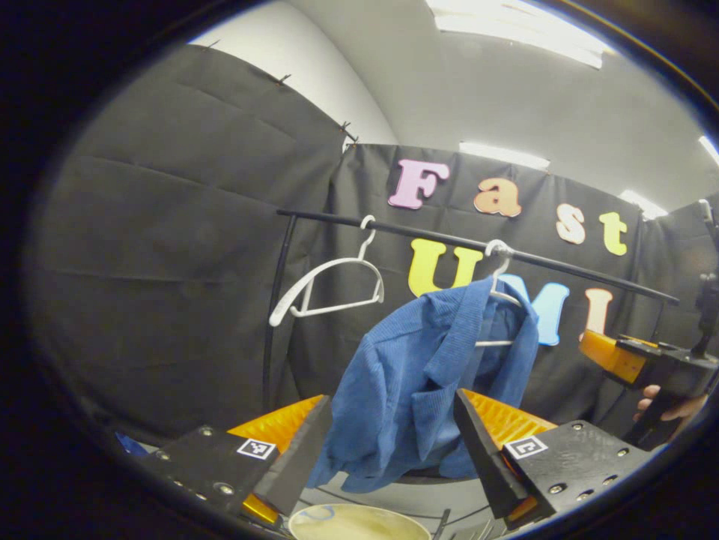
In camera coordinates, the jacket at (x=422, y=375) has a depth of 12 inches.
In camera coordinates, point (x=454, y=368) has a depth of 11 inches.
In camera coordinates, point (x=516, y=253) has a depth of 14 inches.
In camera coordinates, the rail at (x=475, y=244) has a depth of 15 inches.
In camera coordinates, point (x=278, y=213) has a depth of 23 inches.
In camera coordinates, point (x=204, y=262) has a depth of 31 inches.
